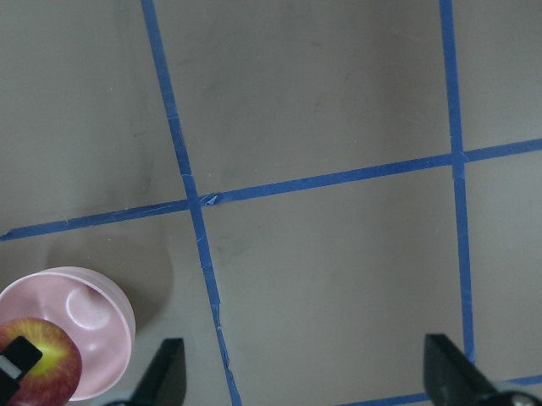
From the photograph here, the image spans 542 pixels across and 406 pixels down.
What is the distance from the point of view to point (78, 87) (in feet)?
1.08

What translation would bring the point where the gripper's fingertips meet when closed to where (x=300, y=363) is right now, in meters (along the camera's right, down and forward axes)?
(0.016, 0.100, 0.228)

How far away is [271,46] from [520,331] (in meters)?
0.35

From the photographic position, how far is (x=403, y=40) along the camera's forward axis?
31.8cm

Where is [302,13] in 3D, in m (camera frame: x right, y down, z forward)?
(0.025, -0.153, 0.315)

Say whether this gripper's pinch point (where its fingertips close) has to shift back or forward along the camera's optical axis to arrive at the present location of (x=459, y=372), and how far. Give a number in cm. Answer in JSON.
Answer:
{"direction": "back", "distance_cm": 4.3}

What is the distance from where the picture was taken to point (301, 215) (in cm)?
35.3

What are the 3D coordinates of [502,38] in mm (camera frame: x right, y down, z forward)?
(187, -135, 317)

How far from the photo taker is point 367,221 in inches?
13.93

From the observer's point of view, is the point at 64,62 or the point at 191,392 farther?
the point at 191,392

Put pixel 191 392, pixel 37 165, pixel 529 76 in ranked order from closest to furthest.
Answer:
pixel 529 76
pixel 37 165
pixel 191 392

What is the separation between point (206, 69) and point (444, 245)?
261mm

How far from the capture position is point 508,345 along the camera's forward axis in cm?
38.2

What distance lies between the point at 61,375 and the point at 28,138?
0.653 ft

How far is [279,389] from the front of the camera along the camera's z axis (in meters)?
0.40

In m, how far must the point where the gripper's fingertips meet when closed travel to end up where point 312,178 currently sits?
0.20

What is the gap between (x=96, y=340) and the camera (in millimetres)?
387

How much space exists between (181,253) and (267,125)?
0.14 m

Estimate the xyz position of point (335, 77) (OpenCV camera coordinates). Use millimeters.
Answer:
(53, -105, 326)

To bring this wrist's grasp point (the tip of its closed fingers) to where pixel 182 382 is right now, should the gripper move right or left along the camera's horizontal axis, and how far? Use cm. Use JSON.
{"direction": "left", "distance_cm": 4.5}

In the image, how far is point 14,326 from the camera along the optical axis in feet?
0.94

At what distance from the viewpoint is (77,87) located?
329 mm

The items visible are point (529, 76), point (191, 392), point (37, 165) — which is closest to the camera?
point (529, 76)

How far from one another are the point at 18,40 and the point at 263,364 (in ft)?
1.19

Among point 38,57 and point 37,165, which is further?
point 37,165

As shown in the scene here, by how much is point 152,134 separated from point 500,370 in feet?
1.32

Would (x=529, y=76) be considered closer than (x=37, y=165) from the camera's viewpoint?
Yes
